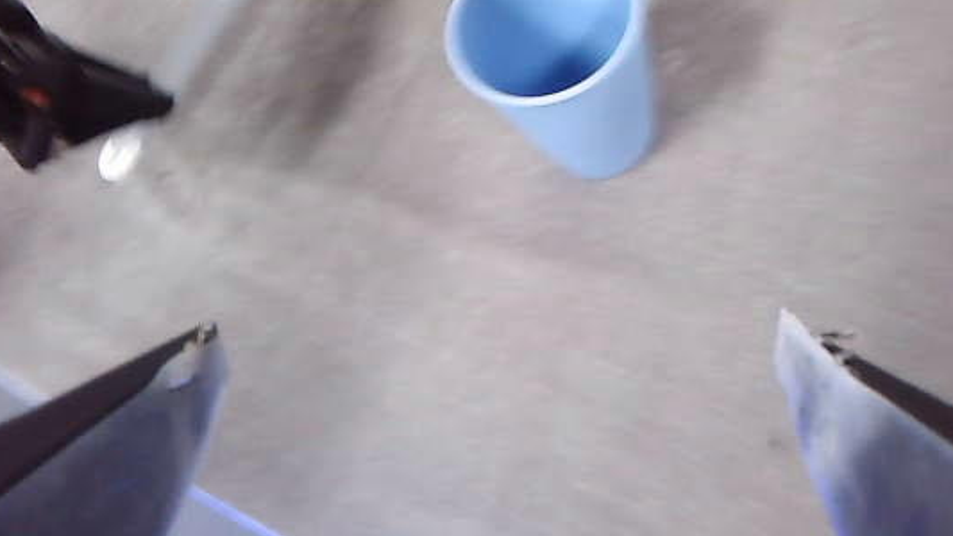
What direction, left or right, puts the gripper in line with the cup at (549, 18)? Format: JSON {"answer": "right"}
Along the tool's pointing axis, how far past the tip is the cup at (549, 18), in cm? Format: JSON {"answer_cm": 27.2}
